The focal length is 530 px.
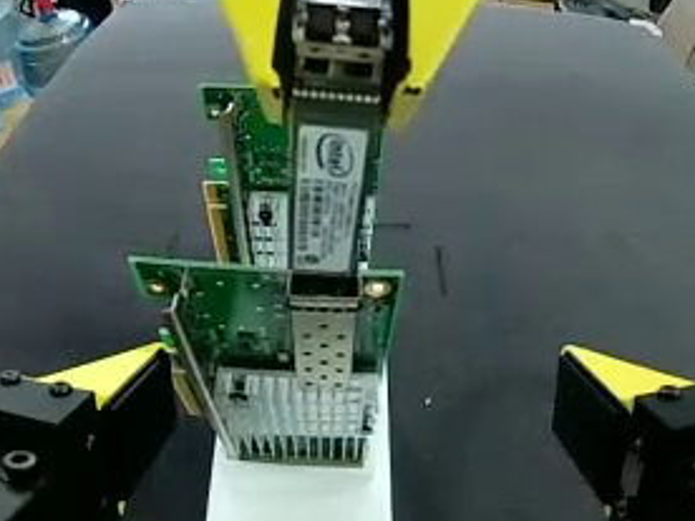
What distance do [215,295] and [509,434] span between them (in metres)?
0.183

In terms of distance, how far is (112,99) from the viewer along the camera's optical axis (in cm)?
41.7

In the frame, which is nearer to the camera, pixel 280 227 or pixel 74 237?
pixel 280 227

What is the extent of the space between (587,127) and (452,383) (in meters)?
0.280

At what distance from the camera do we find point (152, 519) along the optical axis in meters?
0.212

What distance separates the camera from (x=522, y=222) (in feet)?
1.129

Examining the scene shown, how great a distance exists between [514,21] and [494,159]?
265 millimetres

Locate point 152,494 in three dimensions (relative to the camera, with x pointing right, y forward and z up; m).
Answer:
(-0.090, 0.220, -0.113)

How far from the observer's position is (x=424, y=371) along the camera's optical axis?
0.273 metres

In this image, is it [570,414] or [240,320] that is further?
[240,320]

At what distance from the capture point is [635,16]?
141.1 cm

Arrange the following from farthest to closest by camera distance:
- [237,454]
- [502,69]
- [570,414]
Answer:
[502,69] > [237,454] > [570,414]

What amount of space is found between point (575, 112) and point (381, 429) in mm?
338

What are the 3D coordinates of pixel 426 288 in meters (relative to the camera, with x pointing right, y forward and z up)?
(0.046, 0.307, -0.017)

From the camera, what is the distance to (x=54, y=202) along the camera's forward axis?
334mm

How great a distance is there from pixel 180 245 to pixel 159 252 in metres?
0.014

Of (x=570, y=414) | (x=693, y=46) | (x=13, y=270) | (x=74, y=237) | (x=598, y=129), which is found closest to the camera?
(x=570, y=414)

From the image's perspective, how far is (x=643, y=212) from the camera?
0.352 meters

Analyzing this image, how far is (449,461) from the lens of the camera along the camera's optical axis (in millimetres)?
240

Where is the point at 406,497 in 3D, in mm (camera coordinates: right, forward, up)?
(26, 228, -111)

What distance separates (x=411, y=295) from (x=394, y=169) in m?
0.109

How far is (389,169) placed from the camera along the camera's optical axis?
0.372m

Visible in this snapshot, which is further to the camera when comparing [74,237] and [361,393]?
[74,237]
